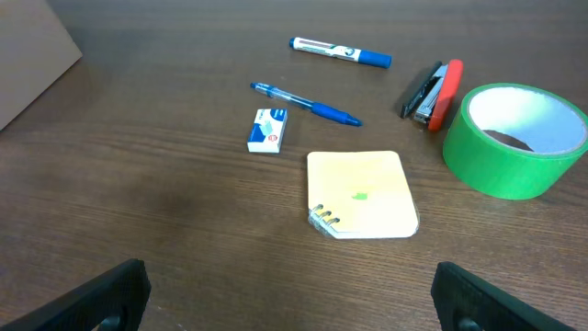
Checking alignment with the blue pen: does the arm go left or right?
Right.
How far is the green tape roll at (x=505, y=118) in front of your fingers, counting only the gripper's forward direction, in cm?
20.0 cm.
How far are the tips of the gripper jaws from the small white-blue eraser box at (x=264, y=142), in cm?
19.9 cm.
how far in front of the tool tip is the blue pen, along the approach
(Unit: cm)
24.1 cm.
How far is the fingertip position from the yellow notepad, in cm?
14.8 cm.
